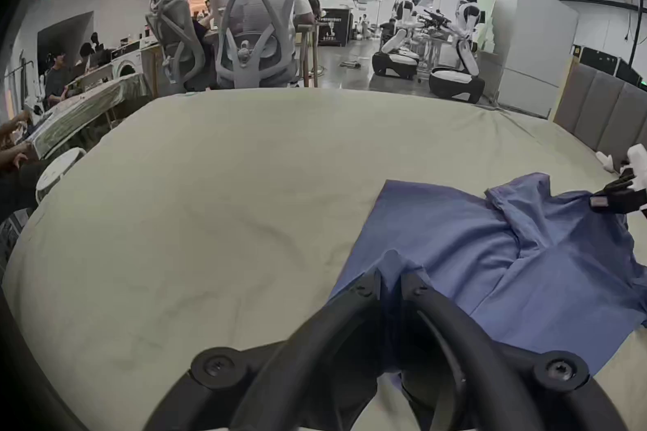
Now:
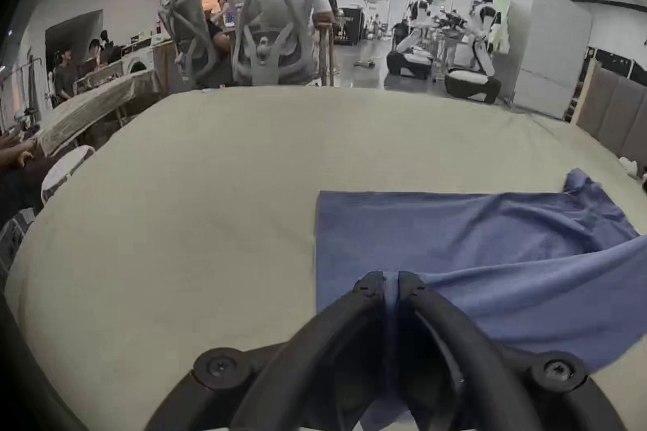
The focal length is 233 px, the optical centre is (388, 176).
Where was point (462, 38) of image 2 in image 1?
[447, 38]
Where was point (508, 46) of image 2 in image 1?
[493, 45]
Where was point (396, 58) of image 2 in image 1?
[381, 59]
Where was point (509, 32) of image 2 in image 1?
[494, 31]
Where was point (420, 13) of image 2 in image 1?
[405, 13]
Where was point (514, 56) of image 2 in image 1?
[499, 56]
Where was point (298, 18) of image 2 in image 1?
[278, 21]
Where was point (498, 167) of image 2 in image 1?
[453, 159]
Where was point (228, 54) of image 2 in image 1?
[212, 57]
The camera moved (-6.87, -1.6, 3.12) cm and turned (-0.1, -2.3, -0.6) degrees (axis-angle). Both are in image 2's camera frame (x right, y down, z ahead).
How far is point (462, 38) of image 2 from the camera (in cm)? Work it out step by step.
Same point in image 1: (447, 38)
Lens distortion: too large to triangulate
Depth by eye ~ 291.5 cm
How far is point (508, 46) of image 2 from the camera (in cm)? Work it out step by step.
Same point in image 1: (493, 45)
Lens distortion: too large to triangulate
Depth by eye ~ 277.4 cm
